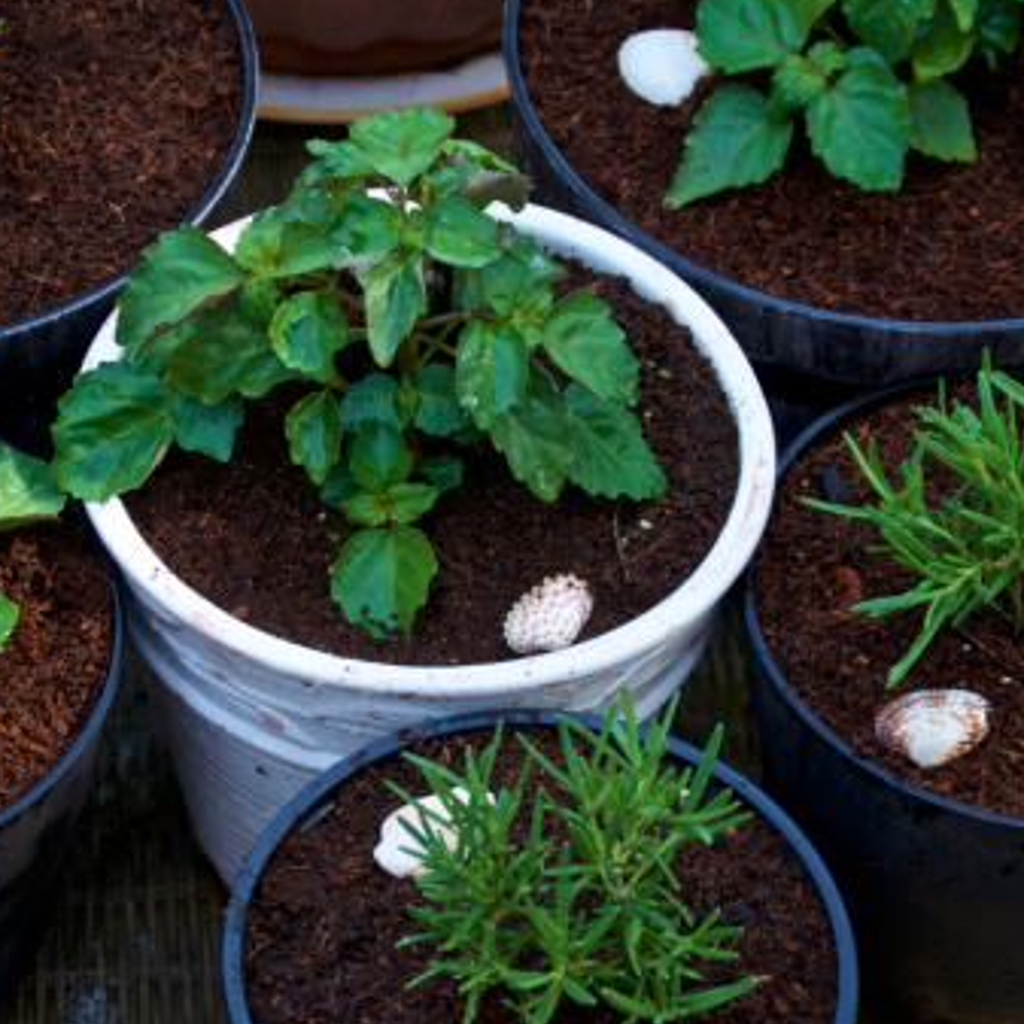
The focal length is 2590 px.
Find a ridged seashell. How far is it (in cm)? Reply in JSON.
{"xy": [934, 724], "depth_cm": 76.8}
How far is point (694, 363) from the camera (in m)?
0.846
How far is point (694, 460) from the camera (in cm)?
82.6
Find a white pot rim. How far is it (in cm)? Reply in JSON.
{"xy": [533, 666], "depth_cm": 76.3}
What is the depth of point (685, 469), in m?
0.823
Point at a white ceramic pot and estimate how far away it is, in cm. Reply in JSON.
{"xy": [341, 700], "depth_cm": 77.4}
